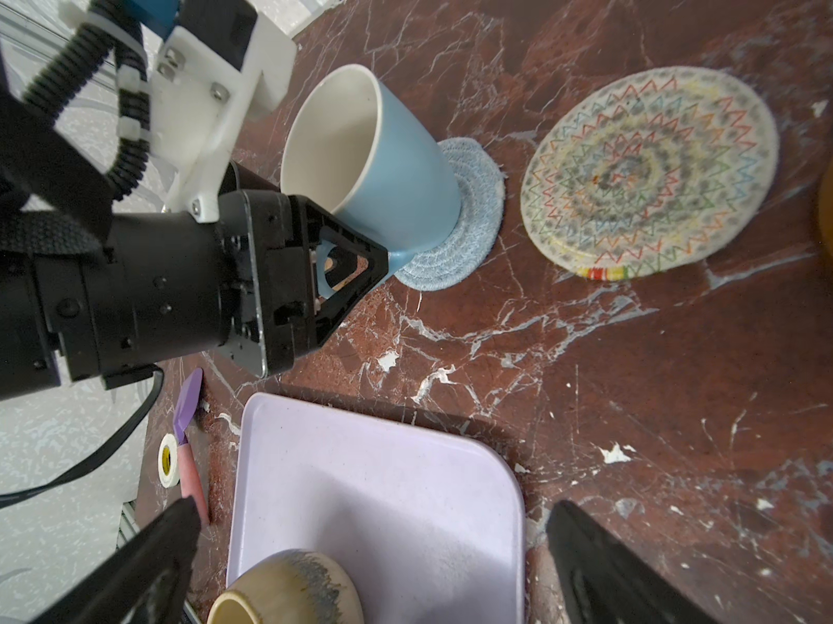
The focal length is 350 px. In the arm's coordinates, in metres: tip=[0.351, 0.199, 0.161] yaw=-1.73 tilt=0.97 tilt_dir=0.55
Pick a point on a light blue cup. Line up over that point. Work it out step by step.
Light blue cup: pixel (389, 161)
Spot straight below the gripper: (544, 450)
Gap right in the picture ≈ -0.029 m
Gap up in the picture ≈ 0.137 m
Picture right, in the arm's axes = (cos(yaw), sin(yaw)) = (cos(-1.73), sin(-1.73)) = (-0.159, -0.987)
Picture up, in the arm's axes = (-sin(yaw), cos(yaw)) = (0.987, -0.159)
Move = gap right · picture right + gap up · picture up = -0.029 · (-0.159, -0.987) + 0.137 · (0.987, -0.159) = (0.140, 0.007) m
Goal = tip + move = (0.351, 0.199) + (0.140, 0.007) = (0.491, 0.206) m
Distance to move = √(0.140² + 0.007²) = 0.140 m
Lined up before moving (within 0.02 m)? 0.140 ≥ 0.02, so no
